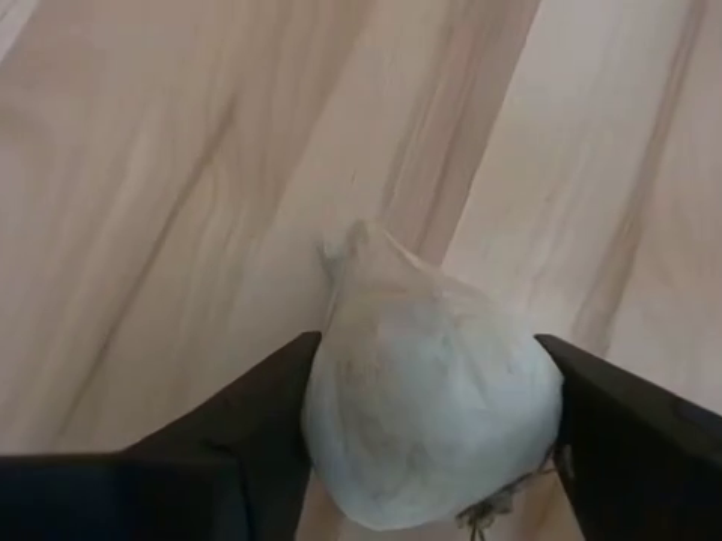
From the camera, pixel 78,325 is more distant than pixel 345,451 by 4.6 cm.
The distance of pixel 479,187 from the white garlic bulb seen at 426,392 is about 7.1 cm.
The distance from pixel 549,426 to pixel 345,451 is 3.6 cm.
